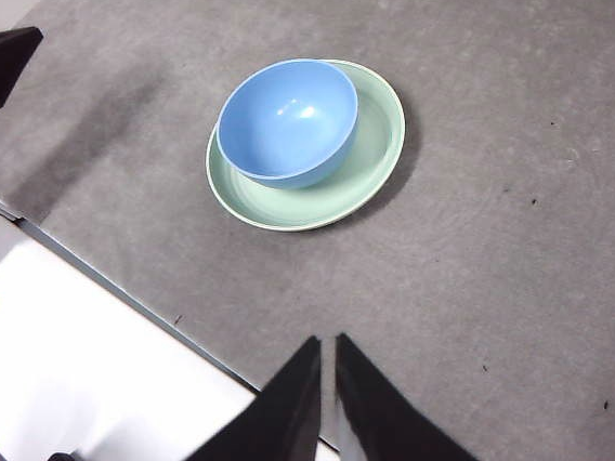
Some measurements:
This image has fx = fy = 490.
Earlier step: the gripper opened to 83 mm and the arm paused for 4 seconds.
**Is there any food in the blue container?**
No, the blue container is empty.

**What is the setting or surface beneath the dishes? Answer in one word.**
Floor

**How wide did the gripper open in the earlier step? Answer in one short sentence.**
The gripper opened to 83 mm.

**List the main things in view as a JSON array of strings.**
["blue bowl", "pale green plate", "grey surface", "white panel", "black gripper fingers"]

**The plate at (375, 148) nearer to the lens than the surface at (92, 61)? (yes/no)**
yes

